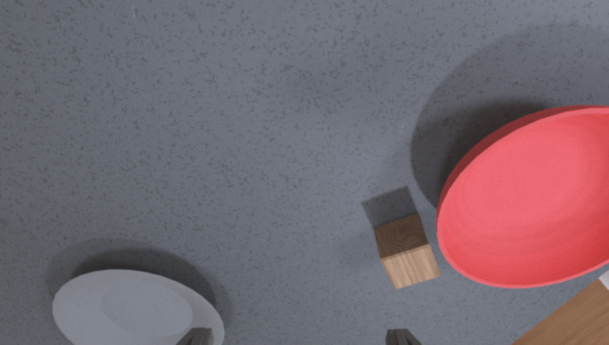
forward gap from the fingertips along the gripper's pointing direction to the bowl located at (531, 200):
138 mm
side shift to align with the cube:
74 mm right
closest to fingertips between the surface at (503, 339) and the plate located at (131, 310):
the plate located at (131, 310)
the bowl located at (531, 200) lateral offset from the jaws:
170 mm right
